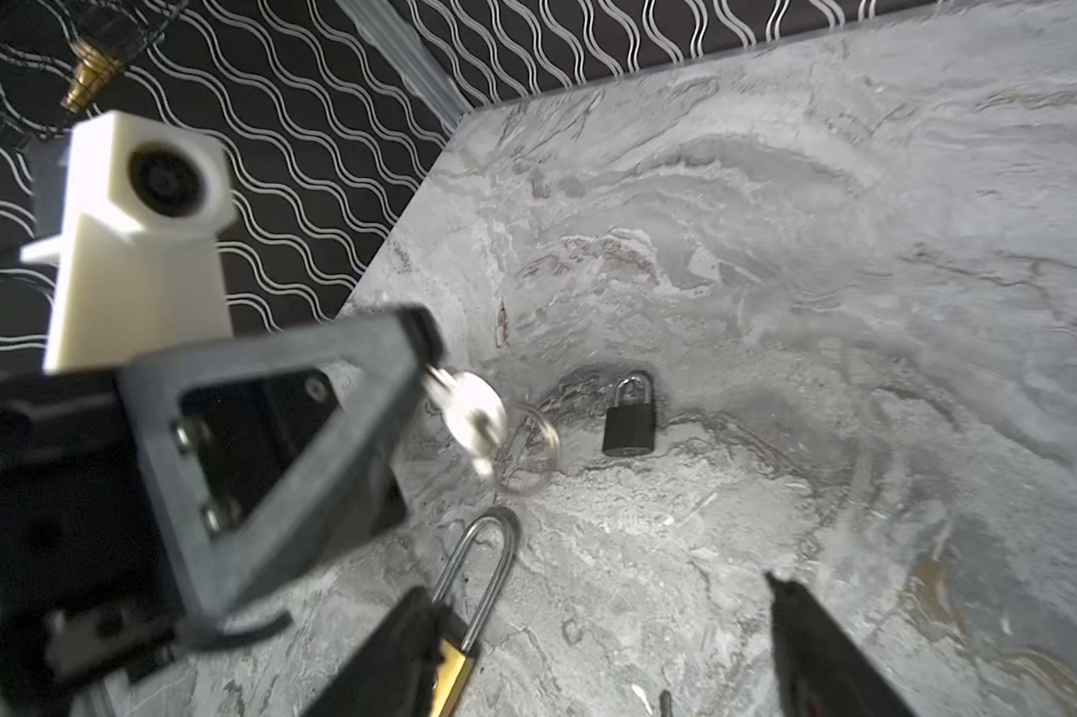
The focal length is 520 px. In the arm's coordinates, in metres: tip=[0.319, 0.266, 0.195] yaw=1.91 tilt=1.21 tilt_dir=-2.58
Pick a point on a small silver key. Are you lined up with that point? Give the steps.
Small silver key: pixel (470, 412)
Spot straight below the gripper: (816, 699)
Offset right in the image ≈ -0.029 m
Offset up in the image ≈ 0.041 m
Image right, in the arm's axes = (cos(yaw), sin(yaw)) = (cos(1.91), sin(1.91)) = (-0.333, 0.943)
Image up, in the arm's axes = (-sin(yaw), cos(yaw)) = (-0.943, -0.333)
Move = offset right × image right + offset up × image up = -0.029 × (-0.333, 0.943) + 0.041 × (-0.943, -0.333) = (-0.029, -0.041) m
New position = tip + move = (0.319, 0.266) + (-0.029, -0.041) = (0.290, 0.225) m
Length of the move = √((-0.029)² + (-0.041)²) = 0.050 m
Lined up (within 0.02 m)? 0.050 ≥ 0.02, so no
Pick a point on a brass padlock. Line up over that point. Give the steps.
Brass padlock: pixel (455, 671)
Spot straight below the gripper: (816, 699)
Offset right in the image ≈ -0.194 m
Offset up in the image ≈ 0.021 m
Image right, in the arm's axes = (cos(yaw), sin(yaw)) = (cos(1.91), sin(1.91)) = (-0.333, 0.943)
Image up, in the arm's axes = (-sin(yaw), cos(yaw)) = (-0.943, -0.333)
Move = offset right × image right + offset up × image up = -0.194 × (-0.333, 0.943) + 0.021 × (-0.943, -0.333) = (0.045, -0.190) m
New position = tip + move = (0.319, 0.266) + (0.045, -0.190) = (0.364, 0.076) m
Length of the move = √(0.045² + (-0.190)²) = 0.195 m
Lined up before moving (within 0.02 m)? 0.195 ≥ 0.02, so no
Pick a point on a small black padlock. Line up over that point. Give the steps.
Small black padlock: pixel (628, 417)
Spot straight below the gripper: (816, 699)
Offset right in the image ≈ -0.077 m
Offset up in the image ≈ 0.140 m
Image right, in the arm's axes = (cos(yaw), sin(yaw)) = (cos(1.91), sin(1.91)) = (-0.333, 0.943)
Image up, in the arm's axes = (-sin(yaw), cos(yaw)) = (-0.943, -0.333)
Move = offset right × image right + offset up × image up = -0.077 × (-0.333, 0.943) + 0.140 × (-0.943, -0.333) = (-0.106, -0.119) m
New position = tip + move = (0.319, 0.266) + (-0.106, -0.119) = (0.213, 0.147) m
Length of the move = √((-0.106)² + (-0.119)²) = 0.159 m
Lined up before moving (within 0.02 m)? 0.159 ≥ 0.02, so no
